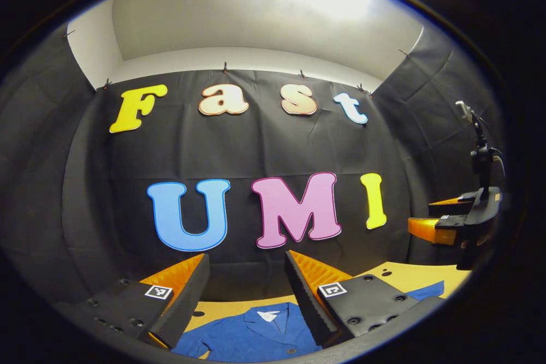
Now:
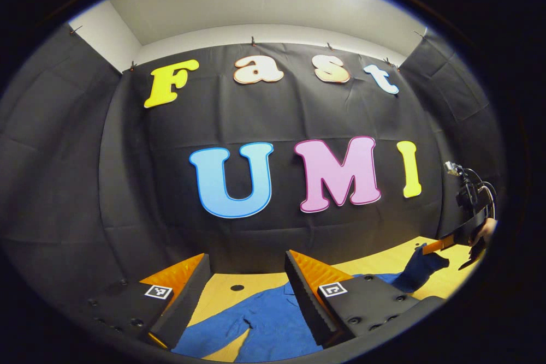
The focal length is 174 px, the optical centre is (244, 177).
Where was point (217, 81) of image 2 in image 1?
[181, 110]
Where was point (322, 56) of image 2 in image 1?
[292, 85]
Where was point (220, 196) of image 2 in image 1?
[176, 230]
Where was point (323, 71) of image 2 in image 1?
[290, 103]
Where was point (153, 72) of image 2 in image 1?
[123, 94]
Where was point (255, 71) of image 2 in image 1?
[221, 102]
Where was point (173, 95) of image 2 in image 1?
[138, 122]
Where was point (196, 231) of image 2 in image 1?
[154, 259]
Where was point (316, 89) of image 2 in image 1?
[280, 122]
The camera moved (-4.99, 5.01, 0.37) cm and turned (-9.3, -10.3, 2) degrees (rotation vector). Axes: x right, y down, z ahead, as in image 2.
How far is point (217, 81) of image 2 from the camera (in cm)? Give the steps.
Match in image 1: (181, 110)
Lens distortion: too large to triangulate
Depth ≈ 70.3 cm
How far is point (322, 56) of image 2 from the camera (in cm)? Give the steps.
Match in image 1: (292, 85)
Lens distortion: too large to triangulate
Depth ≈ 68.5 cm
